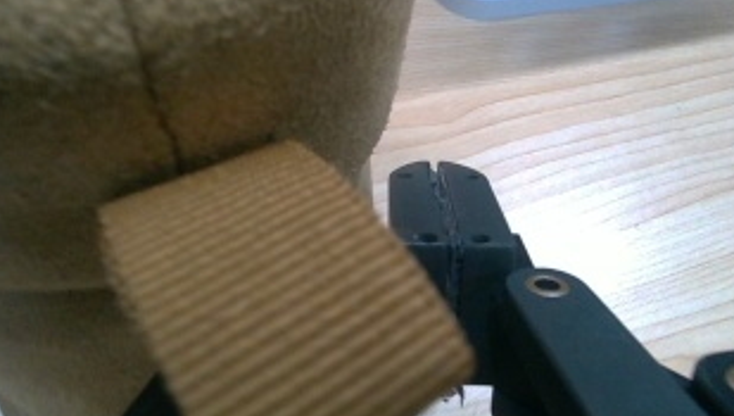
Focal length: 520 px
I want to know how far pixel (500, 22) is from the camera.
26 cm from the camera.
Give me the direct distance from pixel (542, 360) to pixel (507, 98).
They're about 19 cm apart.
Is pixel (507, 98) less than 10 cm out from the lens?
No.
